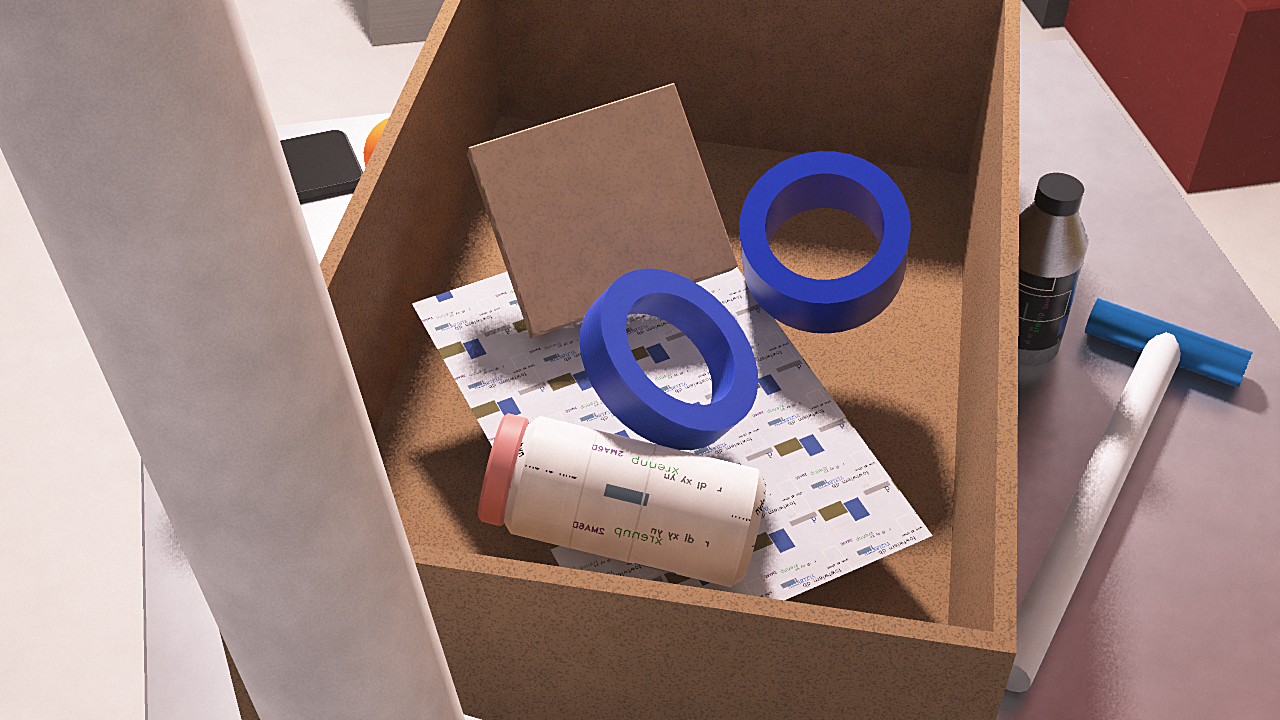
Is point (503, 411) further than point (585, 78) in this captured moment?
No

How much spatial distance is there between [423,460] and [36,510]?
135.4 centimetres

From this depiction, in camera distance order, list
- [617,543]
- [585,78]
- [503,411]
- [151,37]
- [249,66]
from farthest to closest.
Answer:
[585,78] → [503,411] → [617,543] → [249,66] → [151,37]

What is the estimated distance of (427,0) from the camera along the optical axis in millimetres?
3016

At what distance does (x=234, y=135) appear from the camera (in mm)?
453

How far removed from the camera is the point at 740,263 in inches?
48.18

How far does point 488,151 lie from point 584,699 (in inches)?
14.46

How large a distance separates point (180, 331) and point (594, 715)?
0.45m

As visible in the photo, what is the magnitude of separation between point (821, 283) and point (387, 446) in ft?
0.99

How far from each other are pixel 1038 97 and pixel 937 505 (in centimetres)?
48.0

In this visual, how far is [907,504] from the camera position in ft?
3.29

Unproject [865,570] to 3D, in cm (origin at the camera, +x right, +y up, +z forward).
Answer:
(13.9, -12.9, 101.9)

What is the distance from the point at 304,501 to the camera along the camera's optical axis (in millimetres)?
528

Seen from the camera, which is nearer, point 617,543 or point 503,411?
point 617,543

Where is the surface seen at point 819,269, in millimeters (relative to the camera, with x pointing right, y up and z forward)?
(132, 67, 1221)

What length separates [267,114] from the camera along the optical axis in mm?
474

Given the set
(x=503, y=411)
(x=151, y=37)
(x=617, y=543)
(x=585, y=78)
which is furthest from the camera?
(x=585, y=78)

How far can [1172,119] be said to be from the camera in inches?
110.83

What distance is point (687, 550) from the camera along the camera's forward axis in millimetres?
913

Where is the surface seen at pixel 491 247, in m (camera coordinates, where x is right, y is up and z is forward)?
(-0.110, 0.083, 1.229)

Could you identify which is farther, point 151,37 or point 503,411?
point 503,411

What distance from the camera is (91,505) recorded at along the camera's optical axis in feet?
7.38

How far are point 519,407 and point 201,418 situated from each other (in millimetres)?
538
